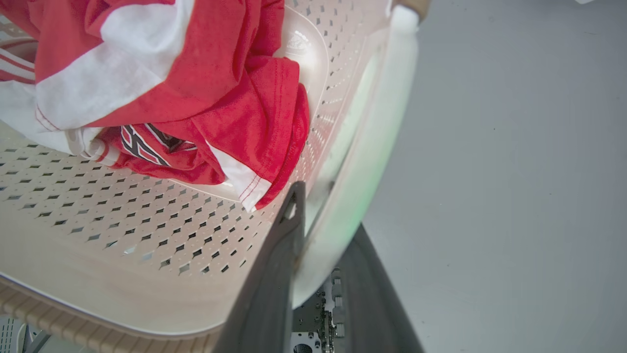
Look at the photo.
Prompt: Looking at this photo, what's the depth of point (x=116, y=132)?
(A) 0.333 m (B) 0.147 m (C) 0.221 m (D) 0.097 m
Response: (C)

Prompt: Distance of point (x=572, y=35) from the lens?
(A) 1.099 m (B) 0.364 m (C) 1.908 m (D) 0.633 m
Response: (B)

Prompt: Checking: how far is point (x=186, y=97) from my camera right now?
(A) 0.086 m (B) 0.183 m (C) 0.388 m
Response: (B)

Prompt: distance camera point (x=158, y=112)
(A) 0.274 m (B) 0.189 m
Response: (B)

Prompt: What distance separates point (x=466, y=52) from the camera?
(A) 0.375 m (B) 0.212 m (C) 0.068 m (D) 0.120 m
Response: (A)

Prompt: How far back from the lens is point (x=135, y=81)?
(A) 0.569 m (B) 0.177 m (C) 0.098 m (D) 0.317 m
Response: (B)

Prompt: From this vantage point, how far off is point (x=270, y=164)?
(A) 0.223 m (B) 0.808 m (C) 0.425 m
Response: (A)

